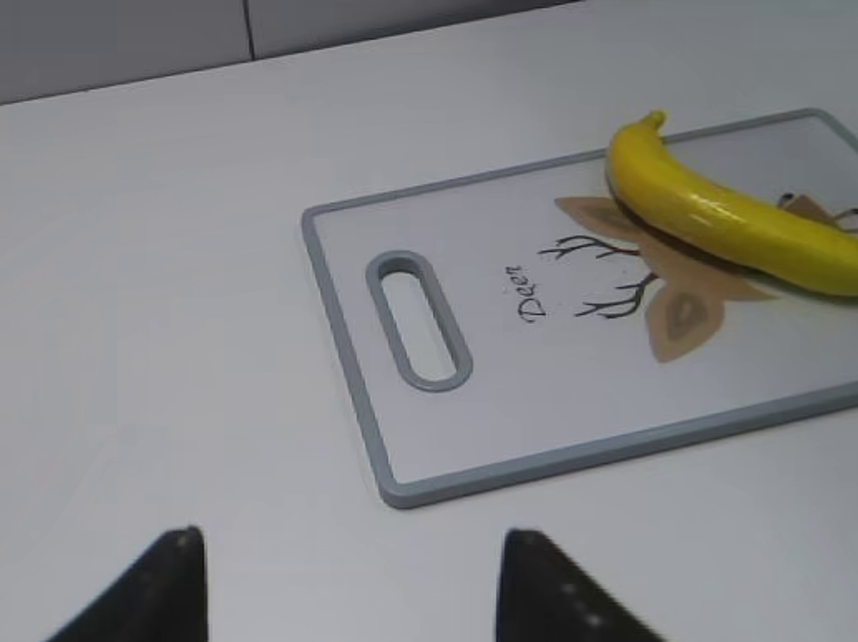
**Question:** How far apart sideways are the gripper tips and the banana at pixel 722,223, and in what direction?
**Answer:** Right by 8.0 in

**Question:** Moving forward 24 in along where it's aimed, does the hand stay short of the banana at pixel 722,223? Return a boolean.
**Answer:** False

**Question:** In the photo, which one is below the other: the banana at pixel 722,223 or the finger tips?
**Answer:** The finger tips

